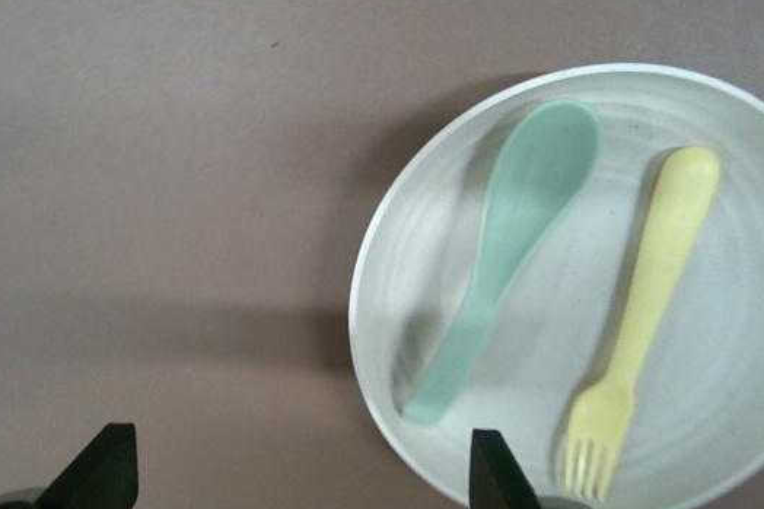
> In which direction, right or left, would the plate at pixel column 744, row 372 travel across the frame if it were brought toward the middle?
left
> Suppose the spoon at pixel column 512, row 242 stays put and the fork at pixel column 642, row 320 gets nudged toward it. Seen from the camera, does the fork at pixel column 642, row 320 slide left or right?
left
